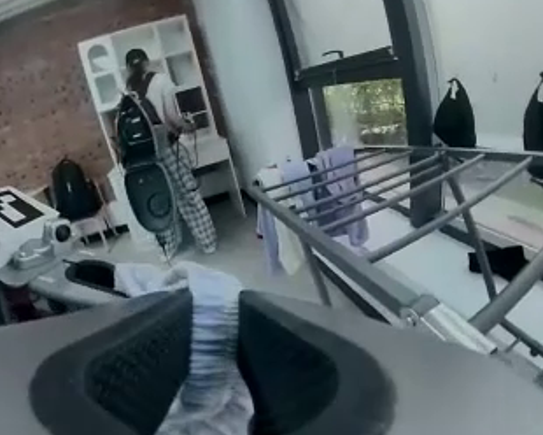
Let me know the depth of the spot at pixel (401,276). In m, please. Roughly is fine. 0.9 metres
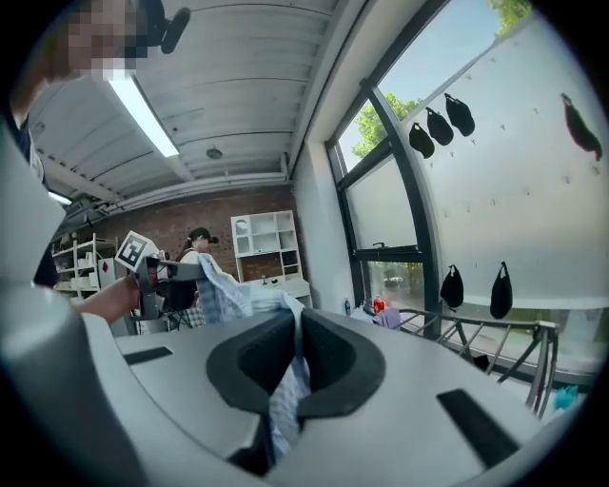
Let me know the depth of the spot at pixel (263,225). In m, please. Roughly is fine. 2.2 metres
